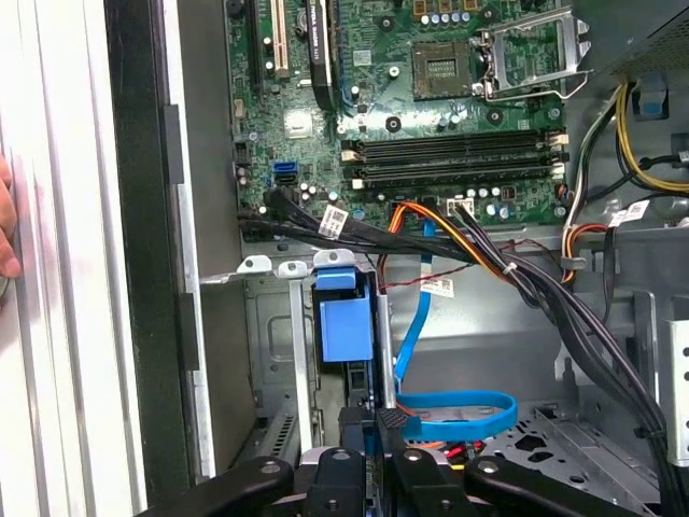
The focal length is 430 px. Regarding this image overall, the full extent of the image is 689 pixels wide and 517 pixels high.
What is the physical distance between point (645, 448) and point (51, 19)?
1.725 ft

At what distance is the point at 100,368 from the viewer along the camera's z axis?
0.35 m

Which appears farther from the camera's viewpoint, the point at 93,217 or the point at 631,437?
the point at 93,217

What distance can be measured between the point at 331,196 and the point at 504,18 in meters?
0.18

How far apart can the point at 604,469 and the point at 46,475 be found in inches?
16.46

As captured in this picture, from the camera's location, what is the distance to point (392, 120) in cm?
31.7

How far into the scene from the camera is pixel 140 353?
6.64 inches

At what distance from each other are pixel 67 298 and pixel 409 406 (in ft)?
0.97

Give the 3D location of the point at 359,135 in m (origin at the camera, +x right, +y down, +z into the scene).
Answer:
(0.013, -0.096, 0.319)

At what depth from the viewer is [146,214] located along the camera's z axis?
167 millimetres

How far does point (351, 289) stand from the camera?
0.18 metres

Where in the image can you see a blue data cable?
(463, 430)

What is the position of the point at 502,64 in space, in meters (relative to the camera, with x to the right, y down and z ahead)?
(0.116, -0.144, 0.306)

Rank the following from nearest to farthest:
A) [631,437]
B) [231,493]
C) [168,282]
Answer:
[231,493], [168,282], [631,437]

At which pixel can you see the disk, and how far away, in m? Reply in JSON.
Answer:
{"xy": [345, 324], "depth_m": 0.182}

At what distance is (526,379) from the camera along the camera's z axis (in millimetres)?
336

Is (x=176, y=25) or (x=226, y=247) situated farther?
(x=226, y=247)

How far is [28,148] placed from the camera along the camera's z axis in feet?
1.14

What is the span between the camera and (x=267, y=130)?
1.054 ft
